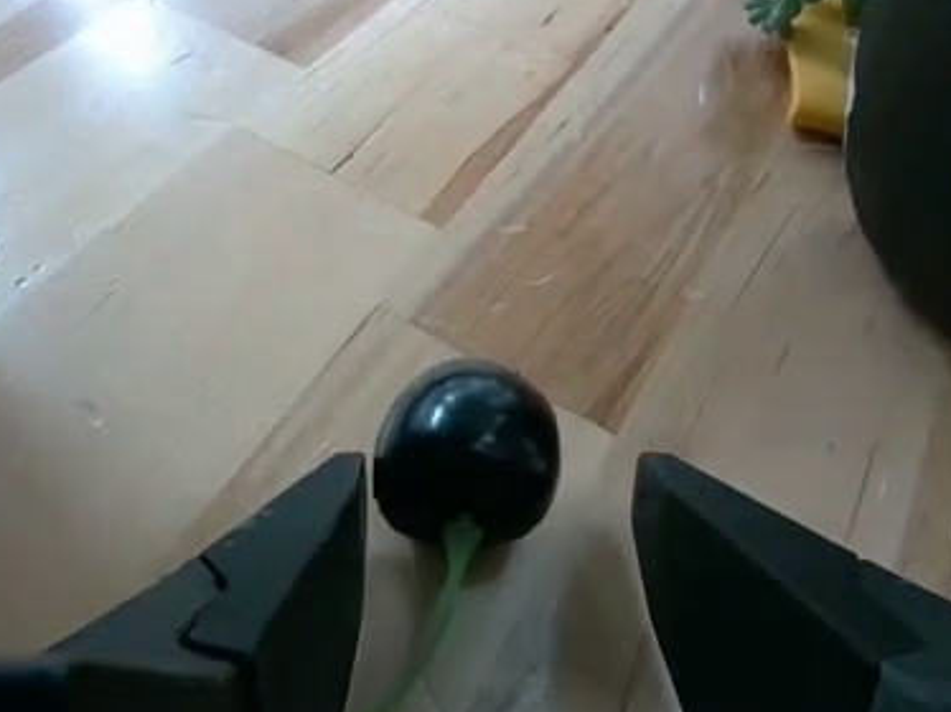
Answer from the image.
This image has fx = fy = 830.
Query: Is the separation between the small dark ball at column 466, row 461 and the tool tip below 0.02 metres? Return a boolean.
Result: true
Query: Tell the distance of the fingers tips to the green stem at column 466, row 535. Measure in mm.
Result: 8
